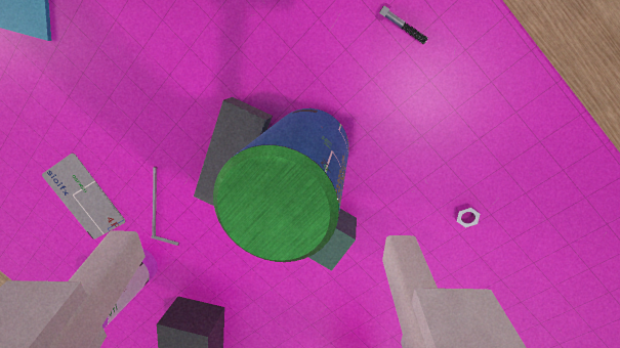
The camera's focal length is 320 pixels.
Find the real distance, not the image one, between the can @ 285,187 and the bolt @ 401,24.

15.1 cm

Give the depth of the can @ 285,187 relative to the camera.

15.2 cm

Checking: how far is the hex key @ 154,211 from the card @ 83,197?

8.2 cm

What's the z-distance of the block @ 337,242 from the camera?

25.6 cm

